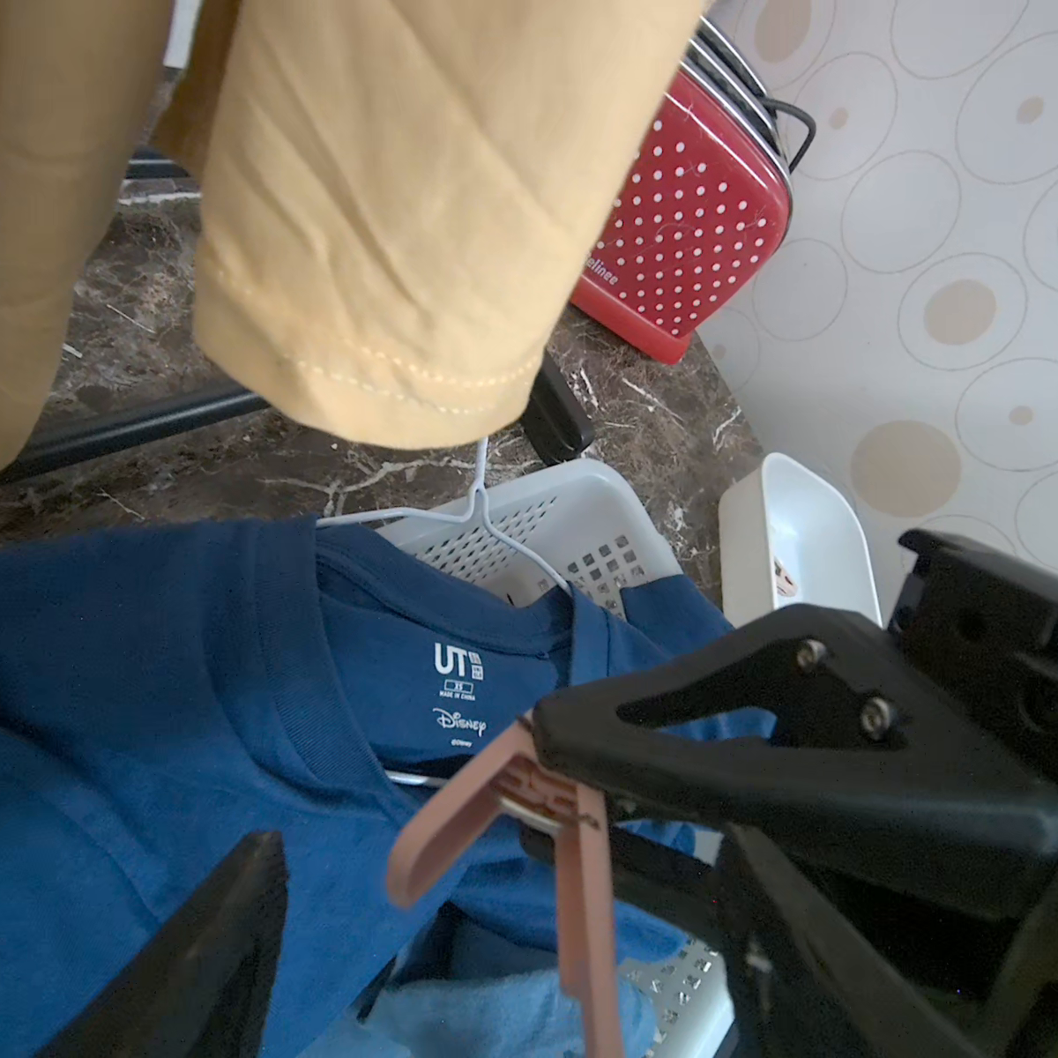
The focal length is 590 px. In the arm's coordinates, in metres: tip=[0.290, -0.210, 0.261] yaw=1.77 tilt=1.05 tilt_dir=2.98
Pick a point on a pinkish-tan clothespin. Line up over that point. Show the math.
Pinkish-tan clothespin: pixel (458, 820)
Spot straight below the gripper: (468, 862)
Error right in the picture: about -0.003 m
Error up in the picture: about 0.007 m
Picture right, in the arm's axes = (cos(yaw), sin(yaw)) = (cos(1.77), sin(1.77)) = (-0.198, 0.980)
Picture up, in the arm's axes = (-sin(yaw), cos(yaw)) = (-0.980, -0.198)
Move = error right * picture right + error up * picture up = -0.003 * (-0.198, 0.980) + 0.007 * (-0.980, -0.198) = (-0.006, -0.004) m
New position = tip + move = (0.290, -0.210) + (-0.006, -0.004) = (0.284, -0.214) m
Length of the move = sqrt((-0.006)^2 + (-0.004)^2) = 0.007 m
Lined up before moving (within 0.02 m)? 0.007 < 0.02, so yes
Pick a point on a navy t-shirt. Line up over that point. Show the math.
Navy t-shirt: pixel (26, 733)
Spot straight below the gripper: (468, 862)
Error right in the picture: about -0.081 m
Error up in the picture: about 0.031 m
Picture right, in the arm's axes = (cos(yaw), sin(yaw)) = (cos(1.77), sin(1.77)) = (-0.198, 0.980)
Picture up, in the arm's axes = (-sin(yaw), cos(yaw)) = (-0.980, -0.198)
Move = error right * picture right + error up * picture up = -0.081 * (-0.198, 0.980) + 0.031 * (-0.980, -0.198) = (-0.014, -0.086) m
New position = tip + move = (0.290, -0.210) + (-0.014, -0.086) = (0.276, -0.296) m
Length of the move = sqrt((-0.014)^2 + (-0.086)^2) = 0.087 m
Lined up before moving (within 0.02 m)? 0.087 >= 0.02, so no
